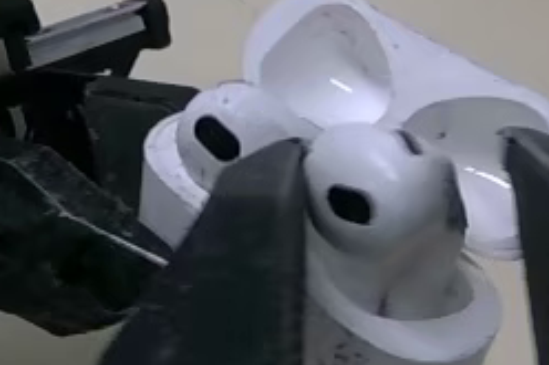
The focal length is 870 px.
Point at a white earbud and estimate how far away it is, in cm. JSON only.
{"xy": [386, 202], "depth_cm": 9.3}
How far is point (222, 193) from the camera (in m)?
0.081
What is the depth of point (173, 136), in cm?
11.6
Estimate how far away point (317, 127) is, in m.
0.112
